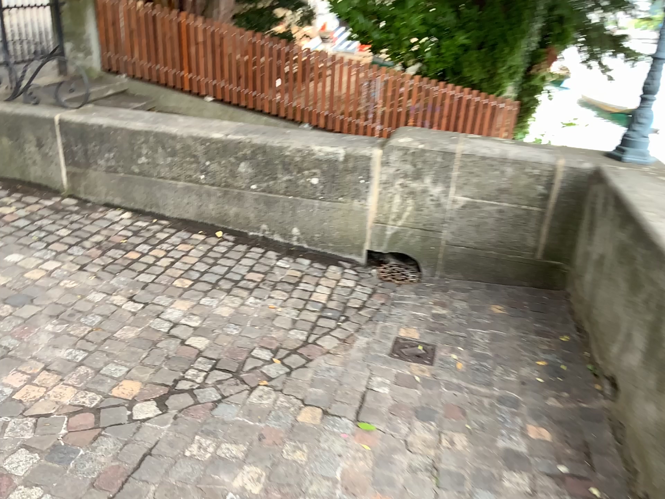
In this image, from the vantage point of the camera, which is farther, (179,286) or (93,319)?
(179,286)

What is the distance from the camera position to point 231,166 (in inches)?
138

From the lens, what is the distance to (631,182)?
2.66 metres

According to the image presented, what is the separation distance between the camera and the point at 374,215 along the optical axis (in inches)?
135

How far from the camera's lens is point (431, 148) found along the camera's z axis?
321 centimetres

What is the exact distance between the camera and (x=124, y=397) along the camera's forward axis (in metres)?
2.08

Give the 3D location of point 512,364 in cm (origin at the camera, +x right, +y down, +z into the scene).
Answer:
(85, 52, 254)

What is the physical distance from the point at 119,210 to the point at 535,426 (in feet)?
9.48

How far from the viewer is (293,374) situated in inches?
91.9

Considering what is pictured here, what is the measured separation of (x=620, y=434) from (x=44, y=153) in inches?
146

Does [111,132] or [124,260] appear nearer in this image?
[124,260]

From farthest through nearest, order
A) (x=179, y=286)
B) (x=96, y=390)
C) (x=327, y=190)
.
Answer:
(x=327, y=190)
(x=179, y=286)
(x=96, y=390)

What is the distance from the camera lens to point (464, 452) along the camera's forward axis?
77.3 inches

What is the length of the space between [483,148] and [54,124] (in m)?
2.77

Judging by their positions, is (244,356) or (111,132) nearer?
(244,356)

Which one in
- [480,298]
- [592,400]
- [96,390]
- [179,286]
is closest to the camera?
[96,390]

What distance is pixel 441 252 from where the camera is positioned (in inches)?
135

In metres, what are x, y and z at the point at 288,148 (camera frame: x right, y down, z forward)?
(-0.24, -0.63, 3.39)

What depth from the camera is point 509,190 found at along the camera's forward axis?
3174 mm

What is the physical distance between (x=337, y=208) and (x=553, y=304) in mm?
1390

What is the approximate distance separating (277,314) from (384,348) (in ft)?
1.90

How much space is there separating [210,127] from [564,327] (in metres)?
2.48

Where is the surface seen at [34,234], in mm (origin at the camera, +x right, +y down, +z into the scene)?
(-1722, -93, 3232)
